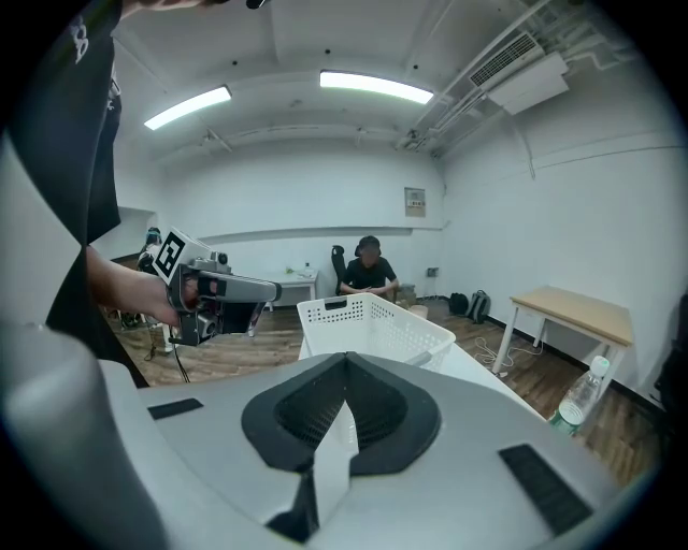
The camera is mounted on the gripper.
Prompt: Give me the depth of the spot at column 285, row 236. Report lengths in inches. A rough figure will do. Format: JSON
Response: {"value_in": 109}

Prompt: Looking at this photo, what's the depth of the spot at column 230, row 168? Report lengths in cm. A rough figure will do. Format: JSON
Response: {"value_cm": 233}

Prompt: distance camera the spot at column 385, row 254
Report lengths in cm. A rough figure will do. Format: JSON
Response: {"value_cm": 297}

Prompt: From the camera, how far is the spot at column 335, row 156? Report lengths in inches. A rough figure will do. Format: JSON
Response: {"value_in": 99}

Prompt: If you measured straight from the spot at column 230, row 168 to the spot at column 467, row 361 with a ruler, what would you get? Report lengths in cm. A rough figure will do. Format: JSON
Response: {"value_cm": 391}

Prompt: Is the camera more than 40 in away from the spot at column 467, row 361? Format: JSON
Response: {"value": false}

